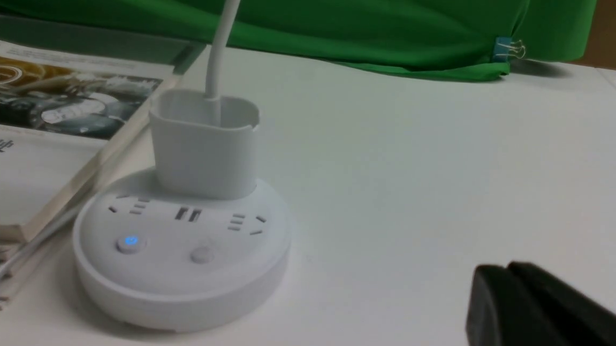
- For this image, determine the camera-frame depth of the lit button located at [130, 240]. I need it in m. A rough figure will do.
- The lit button located at [130, 240] sits about 0.29 metres away.
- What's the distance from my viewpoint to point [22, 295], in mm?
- That's 290 millimetres.
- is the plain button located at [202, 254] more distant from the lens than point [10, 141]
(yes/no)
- No
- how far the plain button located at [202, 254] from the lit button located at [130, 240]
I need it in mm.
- Roughly 43 millimetres.
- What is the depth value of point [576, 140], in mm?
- About 523 millimetres from the camera.
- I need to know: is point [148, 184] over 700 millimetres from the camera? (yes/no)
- No
